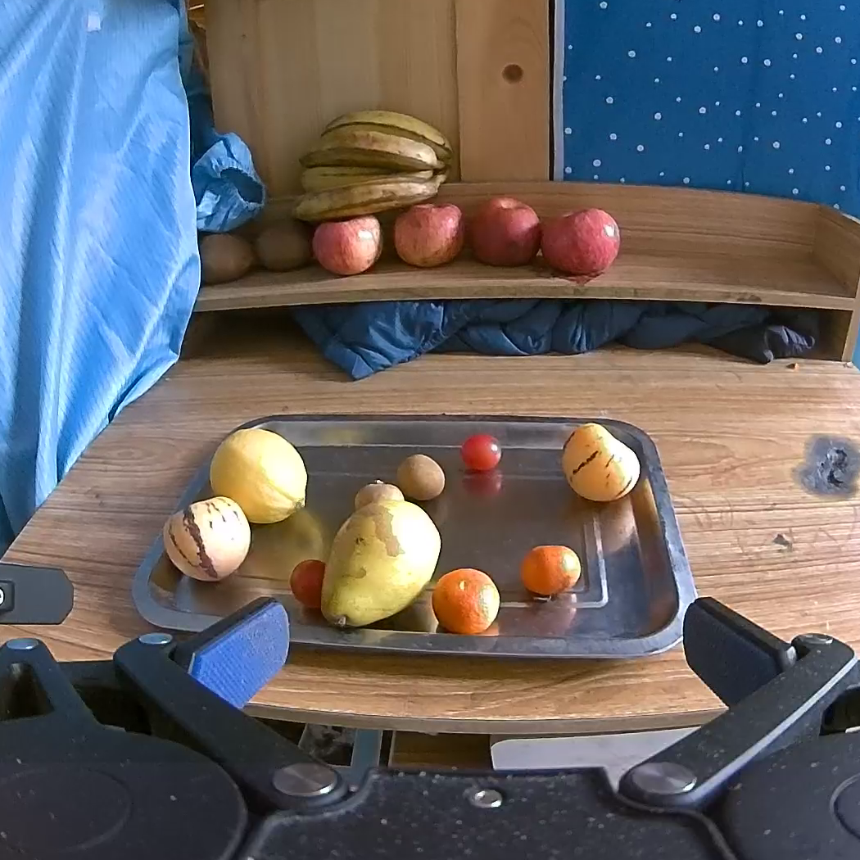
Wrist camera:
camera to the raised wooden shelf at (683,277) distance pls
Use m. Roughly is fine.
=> ~0.52 meters.
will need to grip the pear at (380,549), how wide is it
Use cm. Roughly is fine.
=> ~5 centimeters.
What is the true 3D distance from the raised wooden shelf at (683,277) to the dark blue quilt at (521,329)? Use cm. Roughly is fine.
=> ~16 centimeters.
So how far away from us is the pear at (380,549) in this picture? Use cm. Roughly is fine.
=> ~28 centimeters.
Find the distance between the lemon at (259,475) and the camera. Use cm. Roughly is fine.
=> ~33 centimeters.
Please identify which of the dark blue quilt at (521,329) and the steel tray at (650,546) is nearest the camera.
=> The steel tray.
